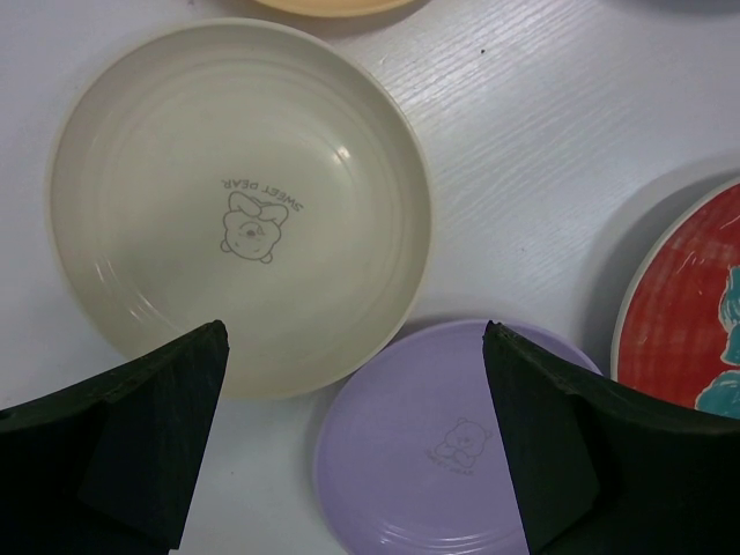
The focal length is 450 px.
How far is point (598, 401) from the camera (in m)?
0.082
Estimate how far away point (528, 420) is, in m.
0.107
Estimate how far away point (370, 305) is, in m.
0.272
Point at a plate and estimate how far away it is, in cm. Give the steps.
Pixel: (237, 174)
Opposite edges: (61, 133), (421, 277)
Apparent size = sqrt((421 - 61)^2 + (277 - 133)^2) = 388 px
True size ≈ 19.4 cm
Distance from the camera = focal length * true size / apparent size = 450 * 19.4 / 388 = 22.5 cm
